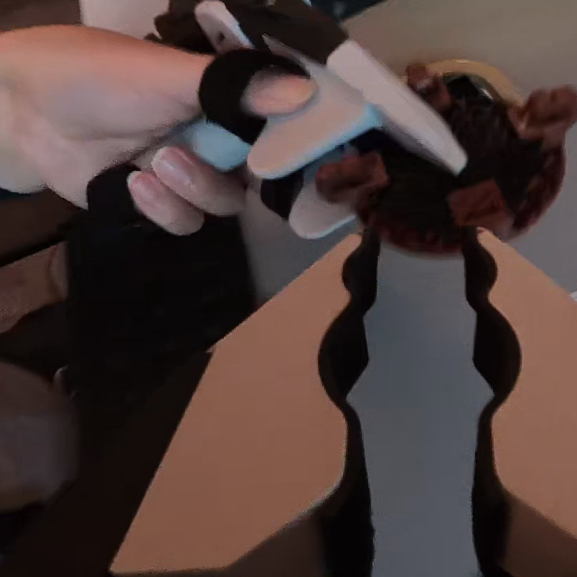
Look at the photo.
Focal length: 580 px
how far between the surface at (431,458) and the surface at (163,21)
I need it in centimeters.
As the crow flies, the surface at (431,458) to the surface at (163,21) is 25.4 cm.

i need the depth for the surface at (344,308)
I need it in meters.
The range from the camera to the surface at (344,308) is 0.105 m.

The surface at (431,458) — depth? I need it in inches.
The surface at (431,458) appears at a camera distance of 11.6 in.

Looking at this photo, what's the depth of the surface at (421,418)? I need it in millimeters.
Along the camera's viewing axis, the surface at (421,418) is 305 mm out.

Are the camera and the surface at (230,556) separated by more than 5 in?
nope

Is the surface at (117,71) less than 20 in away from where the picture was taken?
yep

